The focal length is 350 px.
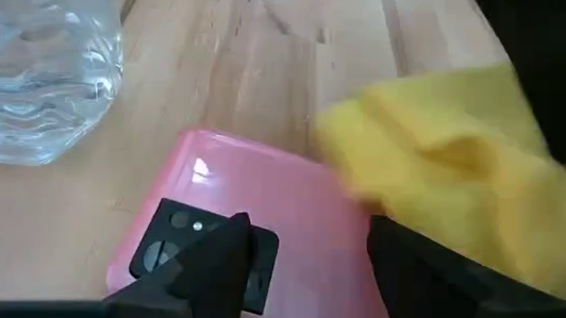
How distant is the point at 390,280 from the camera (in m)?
0.09

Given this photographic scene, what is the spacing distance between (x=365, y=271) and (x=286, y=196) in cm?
3.8

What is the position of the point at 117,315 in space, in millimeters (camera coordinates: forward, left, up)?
(34, 17, -16)

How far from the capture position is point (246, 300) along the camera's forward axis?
0.331 ft

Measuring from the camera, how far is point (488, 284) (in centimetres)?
6.2

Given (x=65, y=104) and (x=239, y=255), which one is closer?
(x=239, y=255)

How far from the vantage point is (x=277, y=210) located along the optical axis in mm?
121

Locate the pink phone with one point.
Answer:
(255, 241)

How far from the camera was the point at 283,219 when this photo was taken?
4.72 inches

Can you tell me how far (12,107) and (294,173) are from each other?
107 mm

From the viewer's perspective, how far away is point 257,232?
0.11 m

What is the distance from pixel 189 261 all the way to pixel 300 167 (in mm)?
71

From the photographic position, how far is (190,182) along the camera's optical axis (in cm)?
11.9

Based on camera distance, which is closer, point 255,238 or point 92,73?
point 255,238

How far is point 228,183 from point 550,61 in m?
0.11

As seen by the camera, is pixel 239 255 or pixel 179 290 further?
pixel 239 255

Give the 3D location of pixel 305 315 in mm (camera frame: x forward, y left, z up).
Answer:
(104, -7, -48)

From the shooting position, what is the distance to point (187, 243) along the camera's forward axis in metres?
0.11
